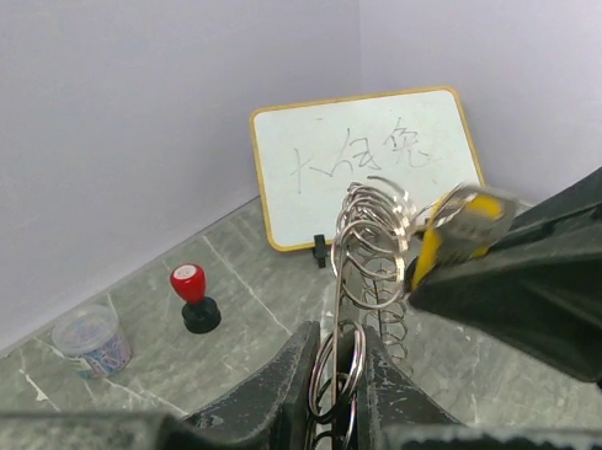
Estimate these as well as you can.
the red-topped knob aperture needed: 35 mm
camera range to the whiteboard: 670 mm
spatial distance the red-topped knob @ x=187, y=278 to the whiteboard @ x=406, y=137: 356 mm
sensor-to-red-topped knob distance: 501 mm
